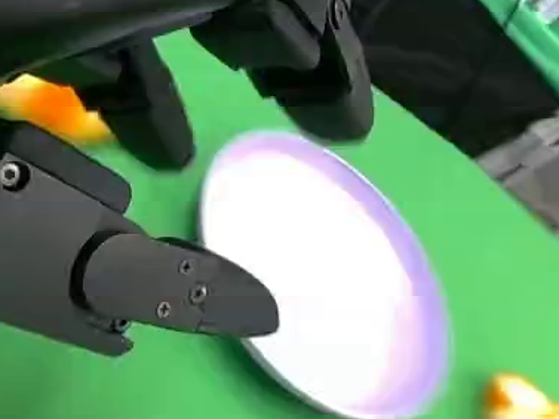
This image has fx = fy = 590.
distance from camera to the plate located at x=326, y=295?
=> It's about 37.5 centimeters away.
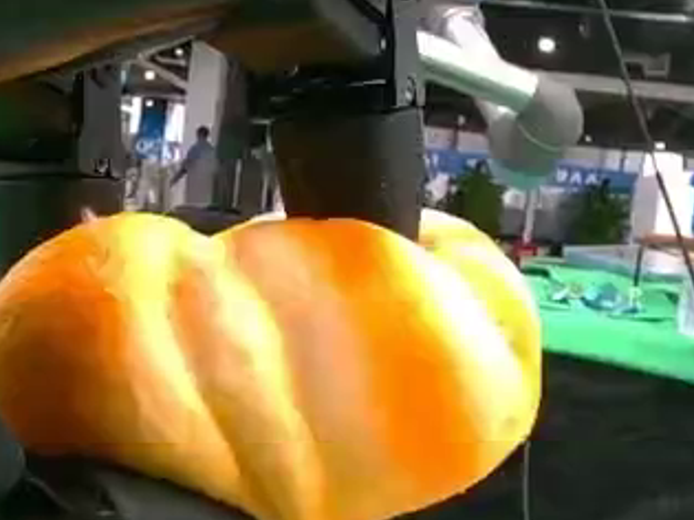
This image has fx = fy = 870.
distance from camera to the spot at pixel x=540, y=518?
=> It's about 82.9 centimeters away.
